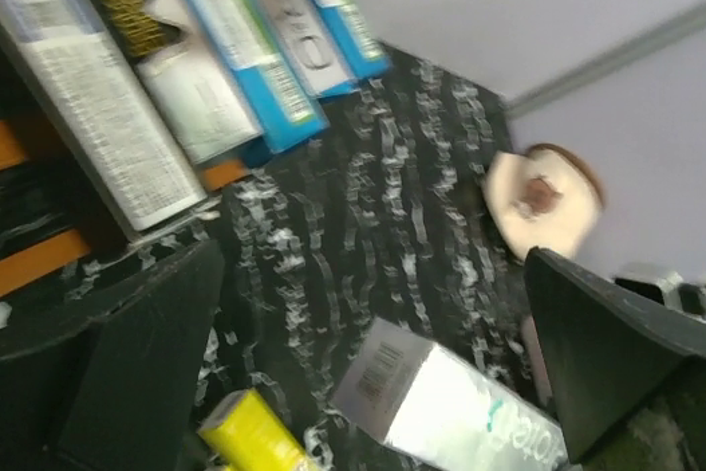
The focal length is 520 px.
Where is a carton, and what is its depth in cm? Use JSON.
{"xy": [417, 397], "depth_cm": 21.6}
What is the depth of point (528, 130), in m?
1.058
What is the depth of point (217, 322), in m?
0.450
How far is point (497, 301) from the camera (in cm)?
77.6
